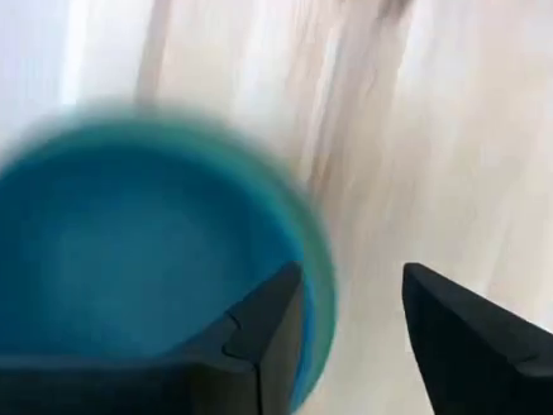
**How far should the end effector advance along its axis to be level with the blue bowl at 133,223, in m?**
0.120 m from the fingertips.

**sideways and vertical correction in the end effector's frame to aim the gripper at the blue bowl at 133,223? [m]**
You'd move 0.110 m to the left and 0.032 m down.

